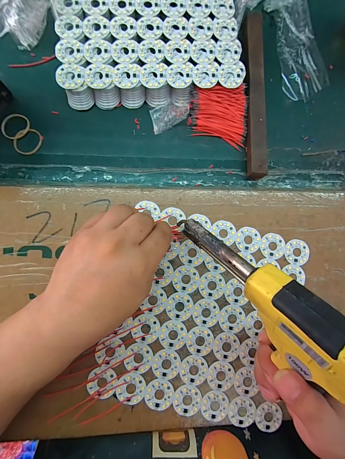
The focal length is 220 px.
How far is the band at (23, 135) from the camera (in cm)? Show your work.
Opposite edges: (13, 142), (43, 142)
Actual span ≈ 3.4 cm
Apparent span = 43 − 13 = 30 px
Distance from the camera = focal length × actual span ÷ apparent span = 220 × 3.4 ÷ 30 = 24.9 cm
